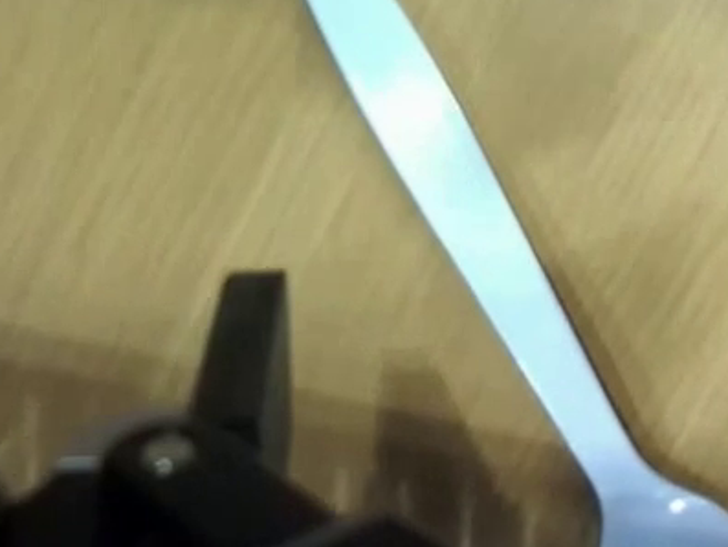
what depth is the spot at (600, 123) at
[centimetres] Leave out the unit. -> 20.8
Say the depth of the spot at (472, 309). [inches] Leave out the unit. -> 8.5
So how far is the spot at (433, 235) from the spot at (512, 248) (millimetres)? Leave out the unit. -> 13
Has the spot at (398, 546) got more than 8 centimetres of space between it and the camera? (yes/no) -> Yes.
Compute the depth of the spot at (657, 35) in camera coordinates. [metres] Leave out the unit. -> 0.204
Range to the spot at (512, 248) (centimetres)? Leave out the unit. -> 21.2
